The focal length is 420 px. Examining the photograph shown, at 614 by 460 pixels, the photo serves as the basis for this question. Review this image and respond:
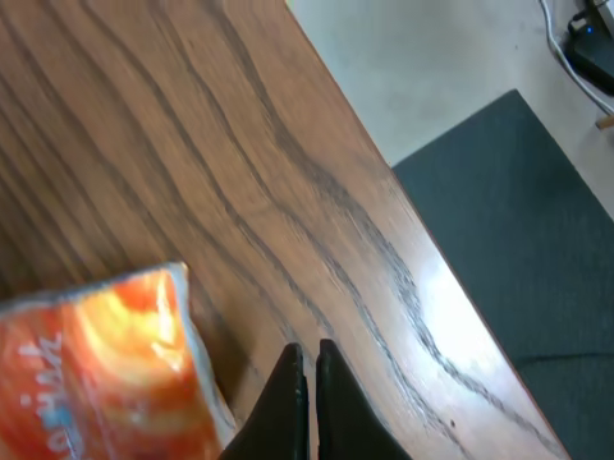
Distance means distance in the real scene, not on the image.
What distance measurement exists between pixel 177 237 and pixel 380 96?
3.176ft

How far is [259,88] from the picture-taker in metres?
0.14

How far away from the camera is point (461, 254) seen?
0.99 m

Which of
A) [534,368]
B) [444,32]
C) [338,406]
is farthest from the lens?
[444,32]

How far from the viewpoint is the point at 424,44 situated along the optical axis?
1.04 meters

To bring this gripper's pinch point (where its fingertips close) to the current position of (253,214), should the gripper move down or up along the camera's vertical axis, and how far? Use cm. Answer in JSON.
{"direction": "up", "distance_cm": 3.9}

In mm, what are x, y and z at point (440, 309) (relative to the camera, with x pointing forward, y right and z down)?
(136, 44, 26)

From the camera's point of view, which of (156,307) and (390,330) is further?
(390,330)

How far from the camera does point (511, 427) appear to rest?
0.13 meters

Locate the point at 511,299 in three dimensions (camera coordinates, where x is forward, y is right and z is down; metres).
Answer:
(0.992, 0.487, 0.167)

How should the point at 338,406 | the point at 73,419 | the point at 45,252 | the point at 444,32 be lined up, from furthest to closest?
the point at 444,32
the point at 45,252
the point at 73,419
the point at 338,406

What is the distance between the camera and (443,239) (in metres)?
0.99

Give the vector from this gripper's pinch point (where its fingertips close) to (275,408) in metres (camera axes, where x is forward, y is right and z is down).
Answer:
(-0.027, -0.004, -0.005)

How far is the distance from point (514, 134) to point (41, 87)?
112.1 cm

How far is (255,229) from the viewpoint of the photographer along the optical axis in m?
0.13

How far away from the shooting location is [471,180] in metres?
1.02

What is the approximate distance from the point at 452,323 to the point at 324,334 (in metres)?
0.04

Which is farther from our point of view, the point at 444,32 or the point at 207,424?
the point at 444,32

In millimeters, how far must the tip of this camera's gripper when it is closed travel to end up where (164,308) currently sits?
36

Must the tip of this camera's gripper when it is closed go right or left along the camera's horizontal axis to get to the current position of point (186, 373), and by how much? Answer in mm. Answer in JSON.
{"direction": "left", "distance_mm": 27}

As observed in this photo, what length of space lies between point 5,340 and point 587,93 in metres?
1.34

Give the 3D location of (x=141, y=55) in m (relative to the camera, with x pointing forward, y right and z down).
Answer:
(0.132, -0.053, -0.056)

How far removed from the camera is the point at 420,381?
0.433 feet

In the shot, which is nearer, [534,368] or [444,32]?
[534,368]

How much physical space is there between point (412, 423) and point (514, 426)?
3.5 centimetres

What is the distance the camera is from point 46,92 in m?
0.13

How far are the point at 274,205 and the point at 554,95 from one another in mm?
1202
